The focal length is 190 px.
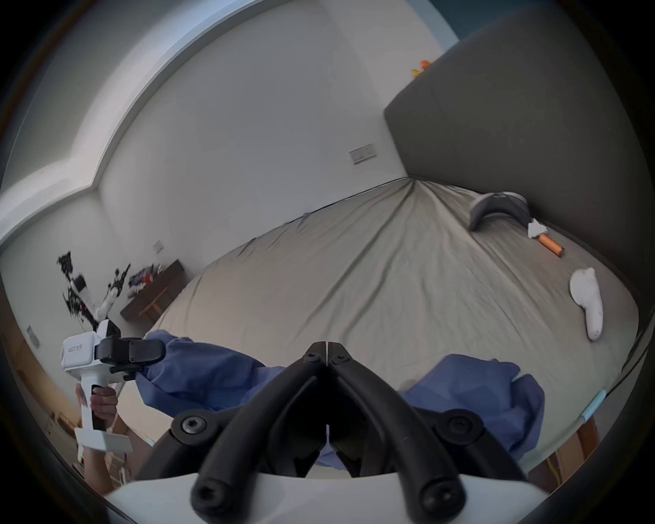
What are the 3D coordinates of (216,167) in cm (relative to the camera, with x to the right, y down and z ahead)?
(-88.3, -75.0, 125.4)

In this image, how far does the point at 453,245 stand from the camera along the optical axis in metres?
0.396

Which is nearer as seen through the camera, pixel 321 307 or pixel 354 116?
pixel 321 307

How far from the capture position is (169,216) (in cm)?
143.3

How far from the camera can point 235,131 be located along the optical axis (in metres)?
1.125

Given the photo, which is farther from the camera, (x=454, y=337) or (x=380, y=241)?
(x=380, y=241)

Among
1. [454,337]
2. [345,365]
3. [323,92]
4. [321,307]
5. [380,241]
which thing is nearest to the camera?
[345,365]

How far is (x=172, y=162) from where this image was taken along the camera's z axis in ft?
3.911

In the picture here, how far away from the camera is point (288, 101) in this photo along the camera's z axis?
40.53 inches

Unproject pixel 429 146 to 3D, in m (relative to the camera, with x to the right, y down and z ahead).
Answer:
(0.461, -0.525, 0.695)

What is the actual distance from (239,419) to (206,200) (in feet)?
5.797

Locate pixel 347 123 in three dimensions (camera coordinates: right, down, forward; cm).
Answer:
(13.9, -95.6, 110.8)

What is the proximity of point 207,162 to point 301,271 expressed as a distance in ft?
4.401

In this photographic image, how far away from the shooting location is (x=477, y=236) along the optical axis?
0.372 m

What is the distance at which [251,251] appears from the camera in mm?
1243

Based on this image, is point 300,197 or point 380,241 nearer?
point 380,241

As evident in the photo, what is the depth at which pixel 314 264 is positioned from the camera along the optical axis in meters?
0.650

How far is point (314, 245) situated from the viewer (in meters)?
0.797

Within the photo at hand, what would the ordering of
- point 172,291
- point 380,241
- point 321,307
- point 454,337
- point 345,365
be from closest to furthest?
1. point 345,365
2. point 454,337
3. point 321,307
4. point 380,241
5. point 172,291

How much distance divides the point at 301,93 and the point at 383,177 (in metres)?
0.852

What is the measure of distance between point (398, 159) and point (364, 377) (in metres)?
1.470

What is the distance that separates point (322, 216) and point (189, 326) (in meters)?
0.937

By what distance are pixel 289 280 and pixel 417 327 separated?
443 mm
